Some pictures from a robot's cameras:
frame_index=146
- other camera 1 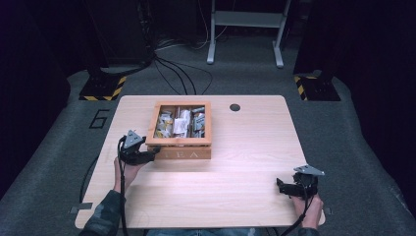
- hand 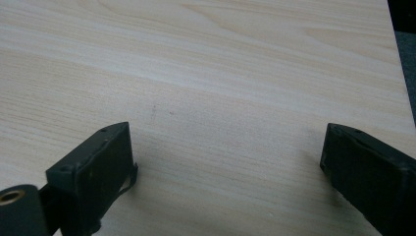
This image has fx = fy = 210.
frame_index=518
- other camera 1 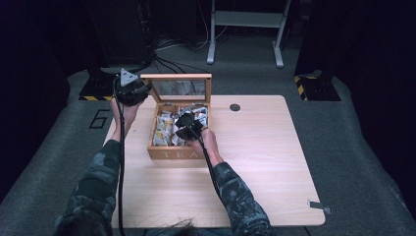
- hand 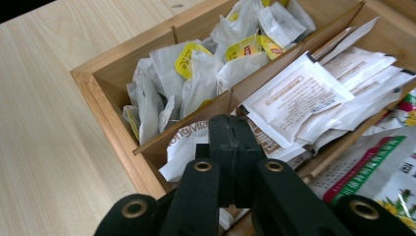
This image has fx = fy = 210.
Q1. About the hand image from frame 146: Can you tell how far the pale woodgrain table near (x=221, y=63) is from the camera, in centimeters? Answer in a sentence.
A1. I'd say 13.0 centimeters.

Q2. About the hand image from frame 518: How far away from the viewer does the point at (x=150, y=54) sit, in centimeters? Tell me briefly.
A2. Roughly 16.3 centimeters from the viewpoint.

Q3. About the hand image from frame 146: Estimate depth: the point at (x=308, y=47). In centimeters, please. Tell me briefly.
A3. 13.6 centimeters.

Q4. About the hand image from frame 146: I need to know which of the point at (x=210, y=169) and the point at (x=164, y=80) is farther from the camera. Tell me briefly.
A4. The point at (x=164, y=80), I'd say.

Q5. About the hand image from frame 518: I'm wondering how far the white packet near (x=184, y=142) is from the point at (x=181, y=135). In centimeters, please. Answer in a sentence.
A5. The distance is about 0.5 centimeters.

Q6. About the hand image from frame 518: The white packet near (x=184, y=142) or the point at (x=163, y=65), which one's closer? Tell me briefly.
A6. The white packet near (x=184, y=142), by the look of it.

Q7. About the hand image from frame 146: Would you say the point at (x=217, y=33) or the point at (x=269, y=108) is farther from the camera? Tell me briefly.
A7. Looks like the point at (x=217, y=33).

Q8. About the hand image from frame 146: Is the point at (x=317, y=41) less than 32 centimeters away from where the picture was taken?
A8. Yes.

